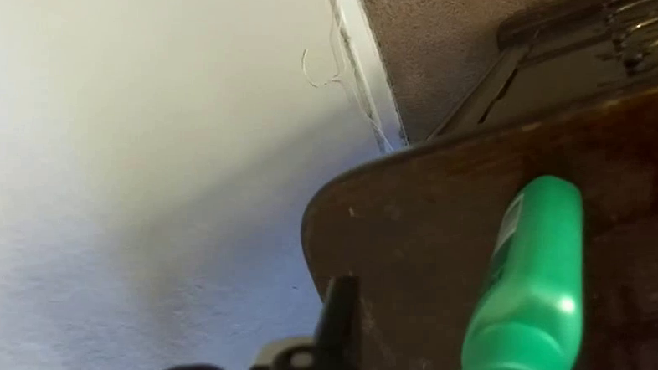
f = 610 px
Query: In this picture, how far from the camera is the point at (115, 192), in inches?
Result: about 19.7 in
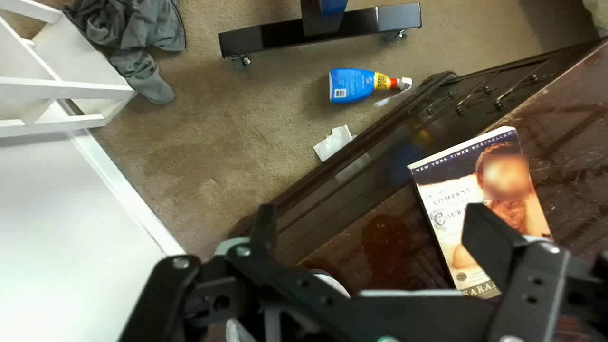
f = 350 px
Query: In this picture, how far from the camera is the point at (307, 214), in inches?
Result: about 29.5 in
